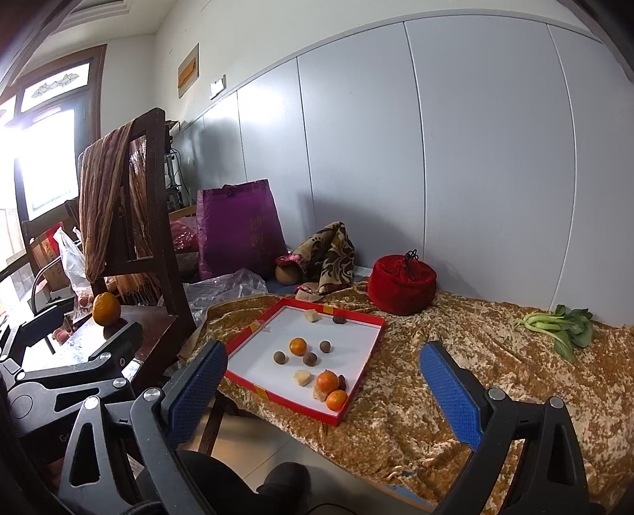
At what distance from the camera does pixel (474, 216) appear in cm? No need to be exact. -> 50
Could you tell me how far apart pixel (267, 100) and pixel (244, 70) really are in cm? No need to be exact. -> 25
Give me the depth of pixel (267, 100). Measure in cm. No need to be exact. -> 79
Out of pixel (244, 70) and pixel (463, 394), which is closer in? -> pixel (463, 394)
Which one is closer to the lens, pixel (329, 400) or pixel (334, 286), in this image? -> pixel (329, 400)
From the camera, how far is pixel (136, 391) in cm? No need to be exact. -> 29
